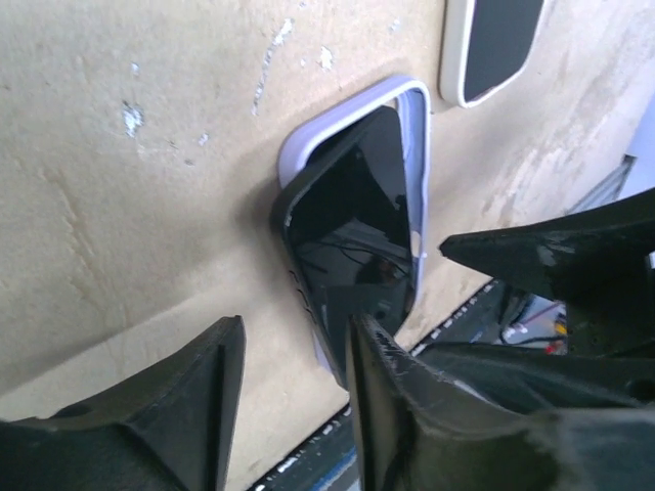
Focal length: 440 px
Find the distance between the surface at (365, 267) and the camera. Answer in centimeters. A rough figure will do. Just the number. 20
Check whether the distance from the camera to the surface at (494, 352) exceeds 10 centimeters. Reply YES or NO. YES
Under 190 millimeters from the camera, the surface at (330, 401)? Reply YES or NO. NO
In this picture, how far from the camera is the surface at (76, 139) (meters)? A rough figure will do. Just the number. 0.11
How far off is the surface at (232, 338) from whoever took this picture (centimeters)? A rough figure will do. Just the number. 12
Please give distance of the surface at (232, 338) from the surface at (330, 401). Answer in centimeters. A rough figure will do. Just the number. 18
